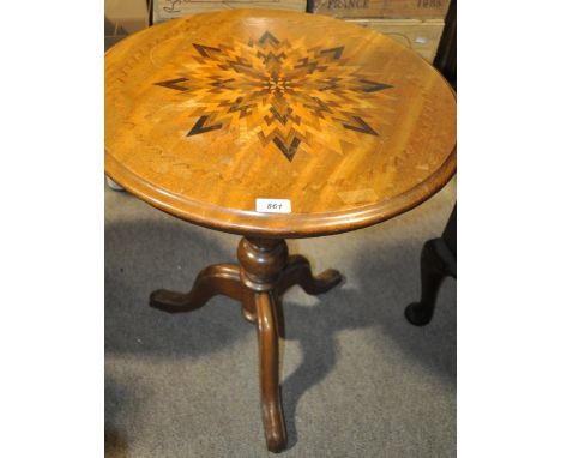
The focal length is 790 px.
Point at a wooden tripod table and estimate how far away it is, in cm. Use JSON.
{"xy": [275, 146], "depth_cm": 117.1}
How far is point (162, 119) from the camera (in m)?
1.199
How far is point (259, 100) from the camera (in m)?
1.250
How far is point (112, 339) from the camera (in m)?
1.593
